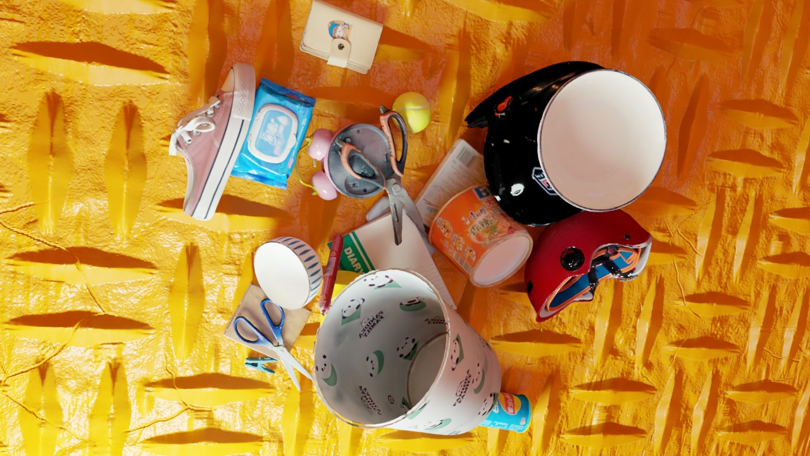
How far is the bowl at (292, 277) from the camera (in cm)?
92.6
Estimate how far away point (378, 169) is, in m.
0.908
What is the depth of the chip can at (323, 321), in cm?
97.4
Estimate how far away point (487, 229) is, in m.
0.902
